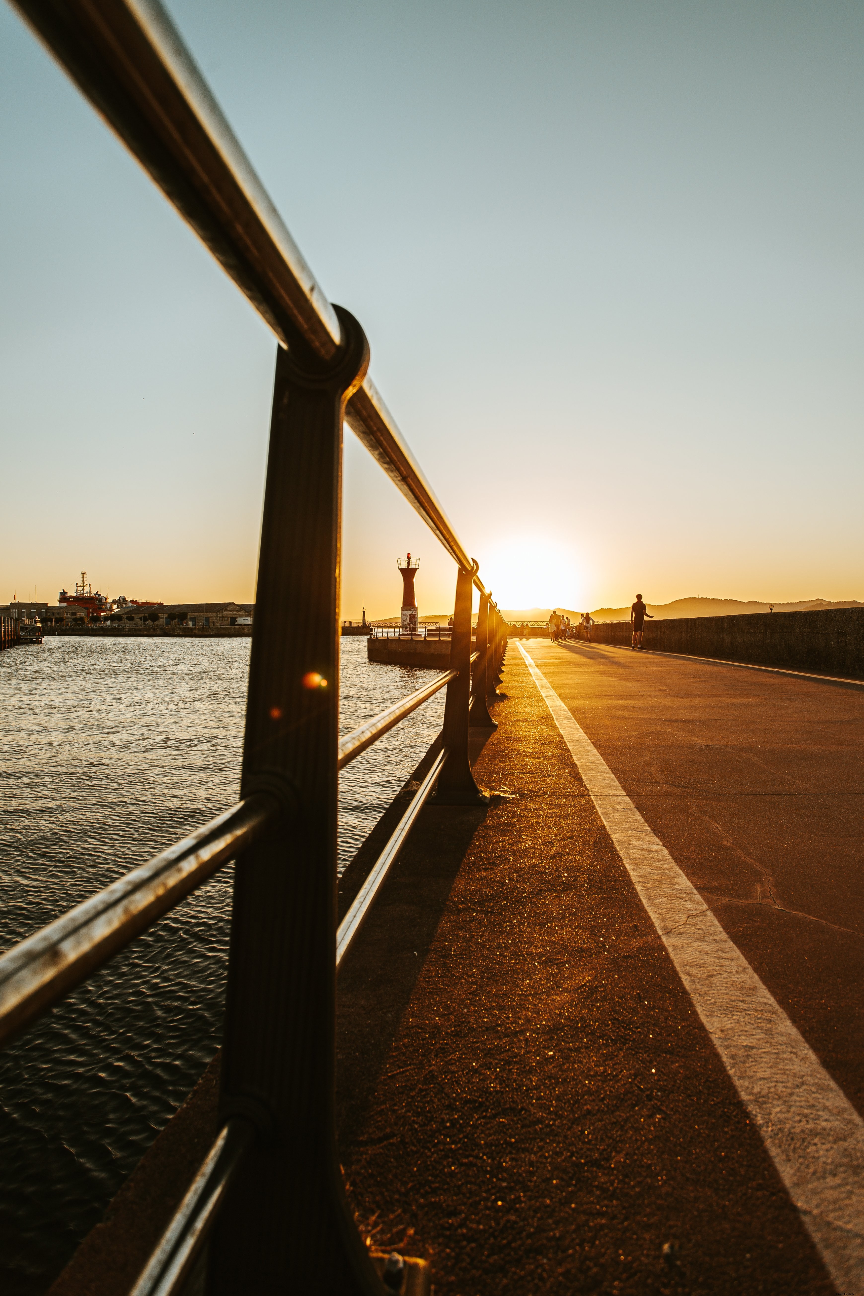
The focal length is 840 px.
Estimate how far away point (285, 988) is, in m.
2.411
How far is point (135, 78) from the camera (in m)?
2.193
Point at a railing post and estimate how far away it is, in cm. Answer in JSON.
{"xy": [459, 704], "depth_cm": 361.8}
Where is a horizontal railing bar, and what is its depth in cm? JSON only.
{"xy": [385, 862], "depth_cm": 282.9}
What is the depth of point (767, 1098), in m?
2.572
